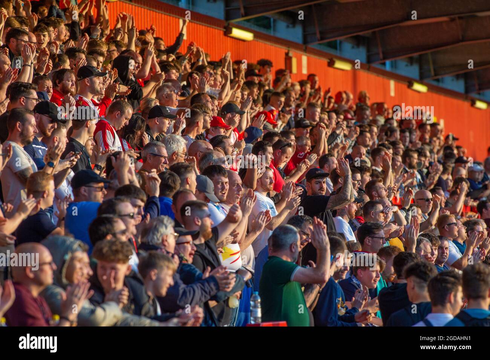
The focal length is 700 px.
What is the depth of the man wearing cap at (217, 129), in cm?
780.9
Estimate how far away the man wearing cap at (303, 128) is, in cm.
982.8
